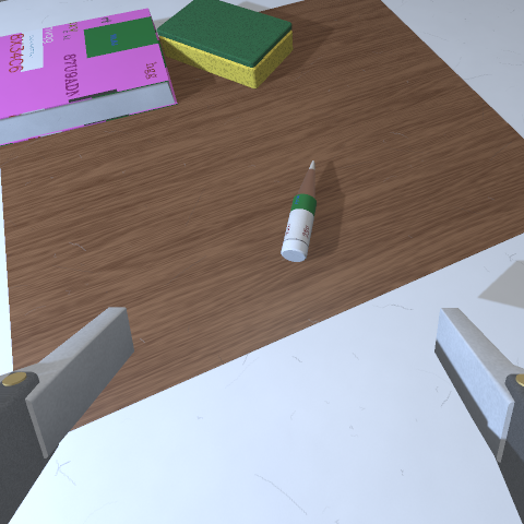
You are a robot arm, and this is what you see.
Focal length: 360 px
1. Identify whether the spot at 397,198 is left or right of the gripper in the image. Reply in plain English.
Going by the photo, right.
2. How far is the book from where the picture was taken? Reply in plain English.
The depth is 0.326m.
3. I need the offset from my fingertips to the spot at 384,164 along my own left/right, up/down and forward/back axes. Reply in plain English.
Should be 0.072m right, 0.040m up and 0.205m forward.
